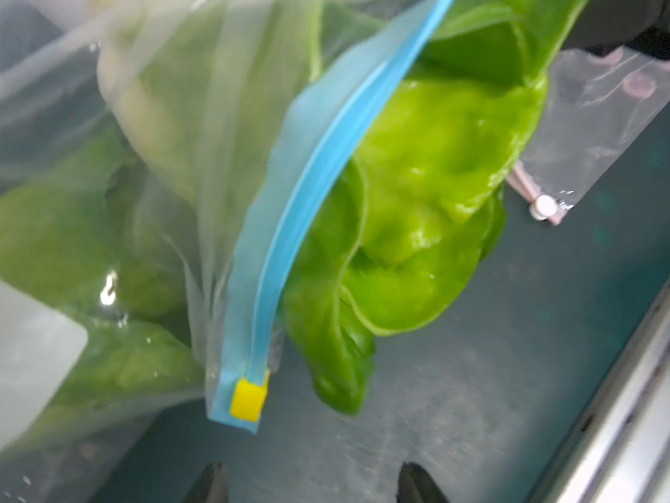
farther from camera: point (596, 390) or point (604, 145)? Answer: Point (604, 145).
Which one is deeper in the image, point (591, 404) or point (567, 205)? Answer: Point (567, 205).
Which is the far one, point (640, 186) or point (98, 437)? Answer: Point (640, 186).
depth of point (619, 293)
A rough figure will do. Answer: 308 mm.
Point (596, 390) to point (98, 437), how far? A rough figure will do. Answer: 316 mm.
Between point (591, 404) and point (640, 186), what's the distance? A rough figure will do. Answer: 183 mm.
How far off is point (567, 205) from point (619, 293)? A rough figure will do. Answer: 72 mm.
